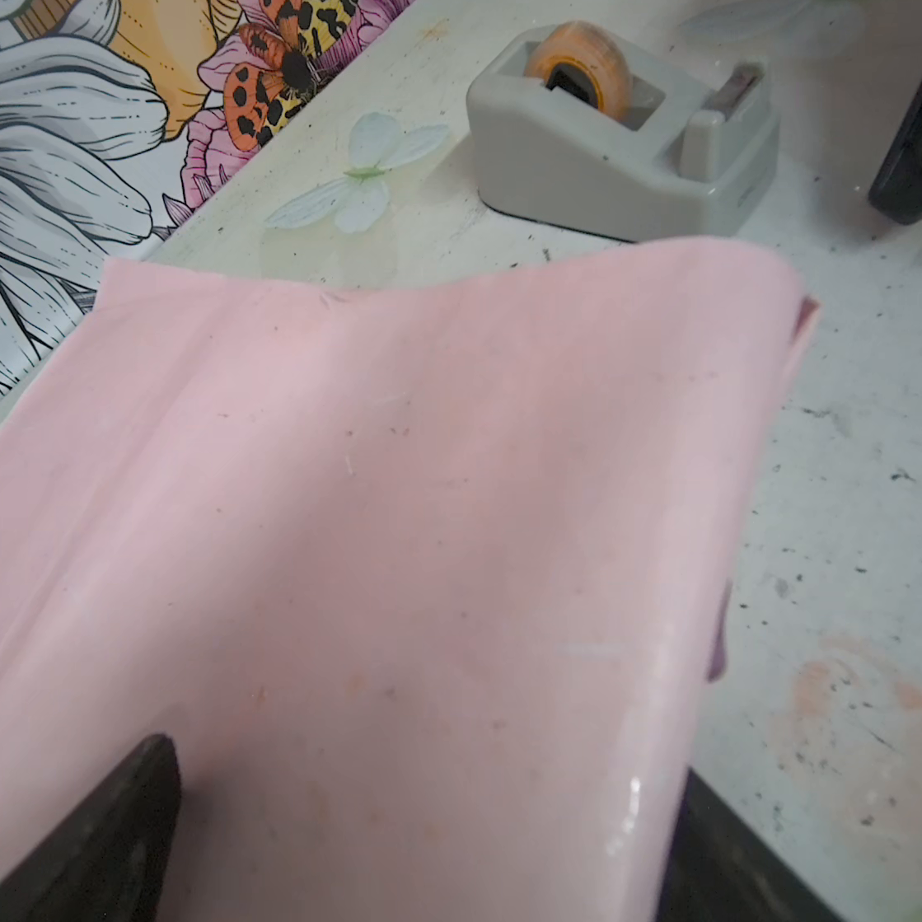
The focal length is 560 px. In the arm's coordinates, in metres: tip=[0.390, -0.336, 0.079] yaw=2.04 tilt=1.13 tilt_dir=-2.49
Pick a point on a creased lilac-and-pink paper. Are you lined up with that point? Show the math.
Creased lilac-and-pink paper: pixel (333, 535)
Going straight down, the gripper lands at: (399, 774)
Error right in the picture ≈ -0.008 m
Error up in the picture ≈ 0.038 m
Picture right, in the arm's axes = (cos(yaw), sin(yaw)) = (cos(2.04), sin(2.04)) = (-0.452, 0.892)
Picture up, in the arm's axes = (-sin(yaw), cos(yaw)) = (-0.892, -0.452)
Move = error right * picture right + error up * picture up = -0.008 * (-0.452, 0.892) + 0.038 * (-0.892, -0.452) = (-0.030, -0.024) m
Target = tip + move = (0.390, -0.336) + (-0.030, -0.024) = (0.360, -0.360) m
Distance to move = sqrt((-0.030)^2 + (-0.024)^2) = 0.038 m
Lined up (within 0.02 m)? 0.038 >= 0.02, so no
